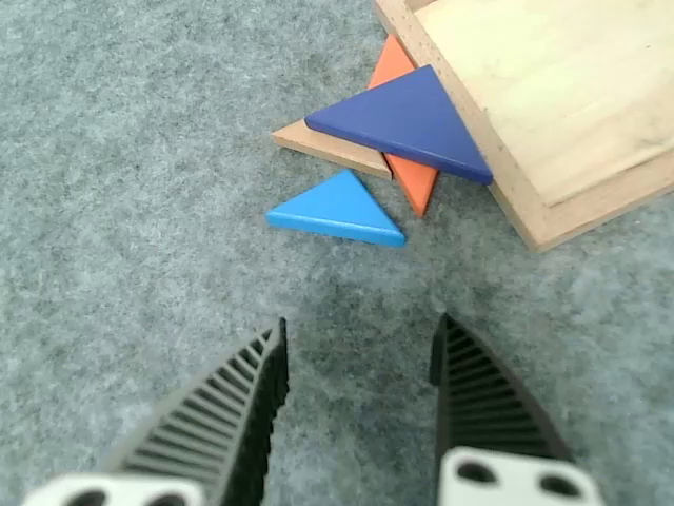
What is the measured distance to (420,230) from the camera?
5.85 inches

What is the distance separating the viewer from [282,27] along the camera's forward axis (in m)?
0.182

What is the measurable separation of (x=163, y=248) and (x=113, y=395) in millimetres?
50

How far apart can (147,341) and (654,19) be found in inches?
7.48

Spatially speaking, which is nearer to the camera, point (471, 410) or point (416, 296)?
point (471, 410)

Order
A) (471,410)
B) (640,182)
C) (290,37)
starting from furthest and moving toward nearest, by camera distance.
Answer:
(290,37)
(640,182)
(471,410)

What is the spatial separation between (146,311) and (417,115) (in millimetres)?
108

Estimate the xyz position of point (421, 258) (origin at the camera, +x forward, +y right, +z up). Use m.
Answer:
(0.146, 0.029, -0.003)

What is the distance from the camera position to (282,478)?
138 mm

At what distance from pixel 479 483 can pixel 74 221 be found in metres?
0.161

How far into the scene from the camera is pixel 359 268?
0.491 feet

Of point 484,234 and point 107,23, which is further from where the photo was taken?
point 107,23

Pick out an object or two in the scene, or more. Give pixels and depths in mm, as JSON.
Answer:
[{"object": "dark purple triangle", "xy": [405, 120], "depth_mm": 144}, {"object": "light blue triangle", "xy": [342, 209], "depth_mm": 149}]

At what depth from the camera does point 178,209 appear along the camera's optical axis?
0.169 metres

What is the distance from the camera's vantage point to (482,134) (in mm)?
141

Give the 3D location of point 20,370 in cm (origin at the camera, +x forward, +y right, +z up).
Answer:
(16.3, -10.4, -4.2)

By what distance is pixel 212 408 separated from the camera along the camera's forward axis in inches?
3.65

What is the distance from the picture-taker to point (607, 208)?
5.32 inches
